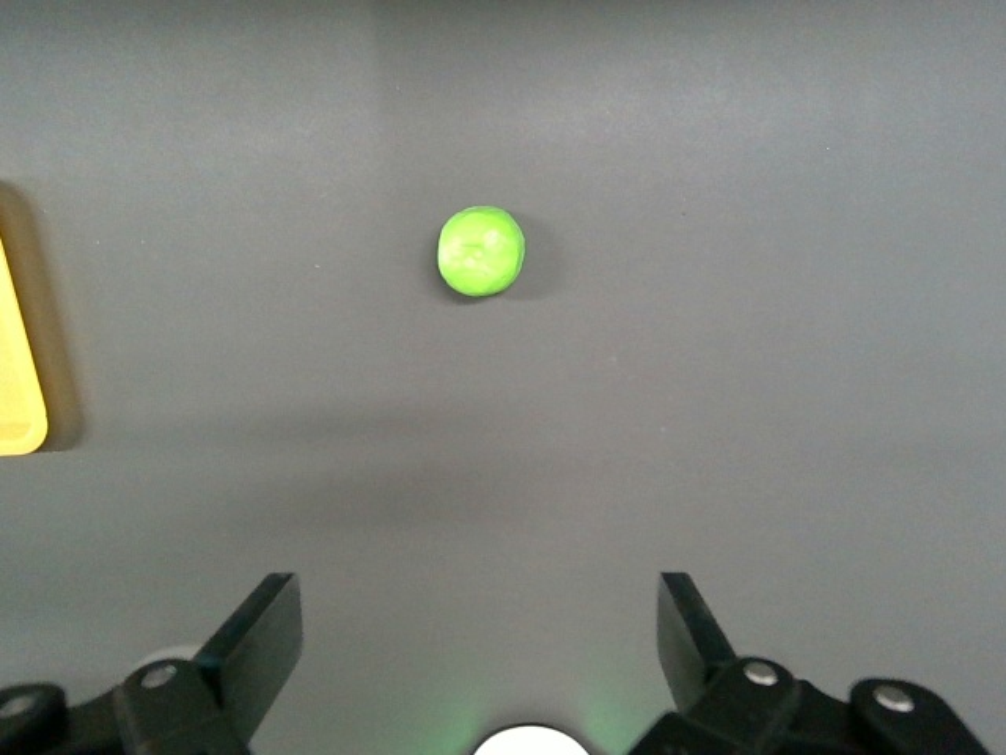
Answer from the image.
width of the apple (cm)? Format: JSON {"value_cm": 7.1}
